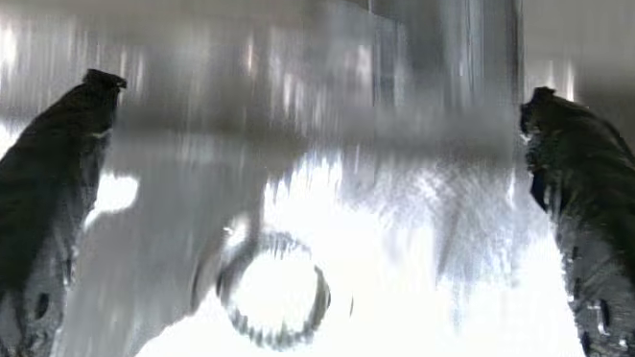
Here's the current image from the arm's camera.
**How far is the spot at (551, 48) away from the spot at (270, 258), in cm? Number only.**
21.9

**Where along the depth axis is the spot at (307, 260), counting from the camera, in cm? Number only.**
41.9

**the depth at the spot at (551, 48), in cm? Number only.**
27.2

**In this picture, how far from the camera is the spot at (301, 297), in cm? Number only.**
41.7

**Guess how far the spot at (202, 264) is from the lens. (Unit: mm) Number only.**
400

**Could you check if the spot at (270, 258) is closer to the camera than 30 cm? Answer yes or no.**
no

